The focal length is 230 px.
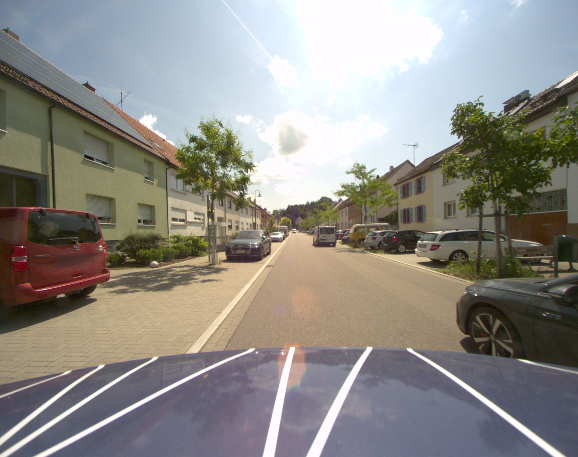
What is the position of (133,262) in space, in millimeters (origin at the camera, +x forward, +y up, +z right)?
(12734, -1911, -8545)

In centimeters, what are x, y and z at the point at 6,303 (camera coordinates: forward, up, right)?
(347, -112, -422)

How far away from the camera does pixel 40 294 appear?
3857mm

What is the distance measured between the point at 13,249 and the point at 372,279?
8.29 metres

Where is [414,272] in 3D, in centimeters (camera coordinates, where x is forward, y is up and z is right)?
(893, -174, 499)

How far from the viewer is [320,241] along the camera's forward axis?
809 inches

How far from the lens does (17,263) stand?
11.9 ft

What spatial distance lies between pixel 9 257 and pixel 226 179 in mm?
7973

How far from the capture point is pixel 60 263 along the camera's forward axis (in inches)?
164

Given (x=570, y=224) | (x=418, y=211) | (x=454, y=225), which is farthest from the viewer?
(x=418, y=211)

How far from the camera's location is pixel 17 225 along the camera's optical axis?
12.1ft

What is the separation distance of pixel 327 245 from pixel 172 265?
42.9 feet

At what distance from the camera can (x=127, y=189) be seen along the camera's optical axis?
13294mm

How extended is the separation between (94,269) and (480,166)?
10609 mm

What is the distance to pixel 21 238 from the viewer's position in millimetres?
3694

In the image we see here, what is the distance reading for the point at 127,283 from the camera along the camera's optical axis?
23.6 ft

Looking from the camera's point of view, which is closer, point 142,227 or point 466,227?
point 142,227

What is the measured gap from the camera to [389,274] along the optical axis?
27.9ft

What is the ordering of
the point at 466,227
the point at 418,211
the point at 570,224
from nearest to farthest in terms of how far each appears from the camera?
1. the point at 570,224
2. the point at 466,227
3. the point at 418,211

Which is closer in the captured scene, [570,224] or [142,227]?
[570,224]

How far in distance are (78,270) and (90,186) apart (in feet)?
28.6

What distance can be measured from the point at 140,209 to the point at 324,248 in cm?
1447

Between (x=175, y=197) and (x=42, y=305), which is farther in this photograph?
(x=175, y=197)
